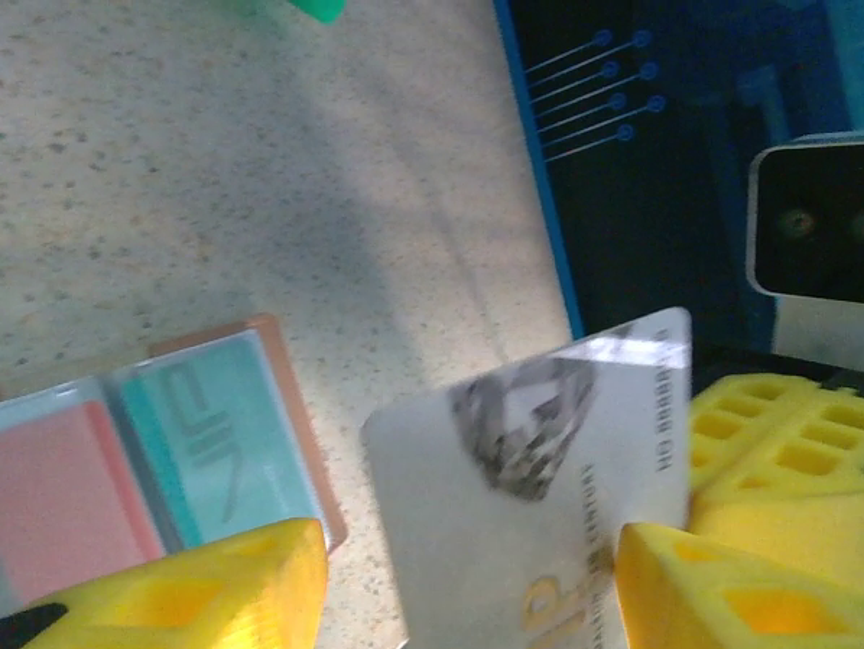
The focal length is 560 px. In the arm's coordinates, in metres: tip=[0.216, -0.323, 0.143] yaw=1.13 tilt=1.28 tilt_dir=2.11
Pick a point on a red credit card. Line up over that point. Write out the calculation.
Red credit card: at (67, 492)
Going straight down, the gripper lands at: (470, 552)
Offset right in the picture ≈ -0.006 m
Offset up in the picture ≈ 0.020 m
Picture right, in the arm's axes = (cos(yaw), sin(yaw)) = (cos(1.13), sin(1.13)) = (0.427, 0.904)
Picture up, in the arm's axes = (-sin(yaw), cos(yaw)) = (-0.904, 0.427)
Move = offset right · picture right + offset up · picture up = -0.006 · (0.427, 0.904) + 0.020 · (-0.904, 0.427) = (-0.021, 0.003) m
Target = tip + move = (0.216, -0.323) + (-0.021, 0.003) = (0.195, -0.320) m
Length of the move = √((-0.021)² + 0.003²) = 0.021 m
Lined up to begin with (within 0.02 m)? 0.021 ≥ 0.02, so no
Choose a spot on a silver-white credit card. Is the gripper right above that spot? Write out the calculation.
Silver-white credit card: at (535, 492)
Going straight down, the gripper lands at: (470, 552)
Offset right in the picture ≈ -0.012 m, ignoring height (the point only appears right of the landing spot because of the viewpoint)
Offset up in the picture ≈ 0.007 m
Picture right, in the arm's axes = (cos(yaw), sin(yaw)) = (cos(1.13), sin(1.13)) = (0.427, 0.904)
Picture up, in the arm's axes = (-sin(yaw), cos(yaw)) = (-0.904, 0.427)
Move = offset right · picture right + offset up · picture up = -0.012 · (0.427, 0.904) + 0.007 · (-0.904, 0.427) = (-0.011, -0.008) m
Target = tip + move = (0.216, -0.323) + (-0.011, -0.008) = (0.205, -0.331) m
Length of the move = √((-0.011)² + (-0.008)²) = 0.014 m
Lined up (within 0.02 m)? 0.014 < 0.02, so yes
